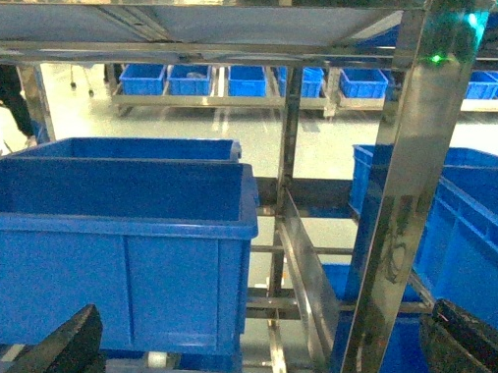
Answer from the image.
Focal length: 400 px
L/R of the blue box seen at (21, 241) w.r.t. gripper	Left.
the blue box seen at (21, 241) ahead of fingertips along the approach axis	280 mm.
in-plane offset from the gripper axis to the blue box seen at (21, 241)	Left 233 mm, then down 165 mm.
